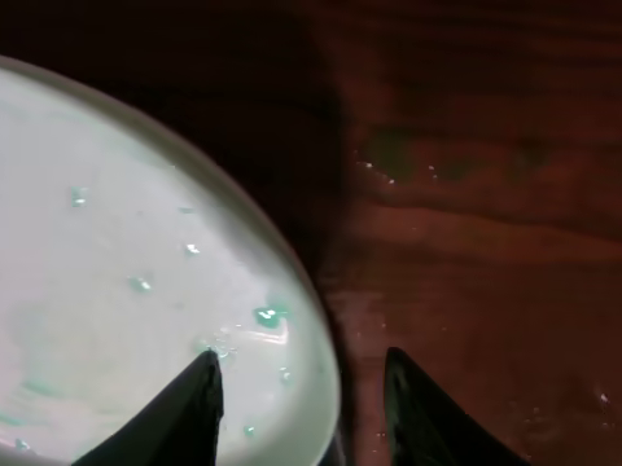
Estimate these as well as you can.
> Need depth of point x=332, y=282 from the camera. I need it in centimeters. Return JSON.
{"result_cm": 16.3}
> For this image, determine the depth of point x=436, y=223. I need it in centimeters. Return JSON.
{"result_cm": 15.7}
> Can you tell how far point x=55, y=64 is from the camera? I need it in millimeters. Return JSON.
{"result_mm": 125}
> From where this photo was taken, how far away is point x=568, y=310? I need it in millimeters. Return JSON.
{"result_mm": 178}
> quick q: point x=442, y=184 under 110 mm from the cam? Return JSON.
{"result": false}
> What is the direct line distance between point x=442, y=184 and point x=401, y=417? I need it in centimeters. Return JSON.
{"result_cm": 9.4}
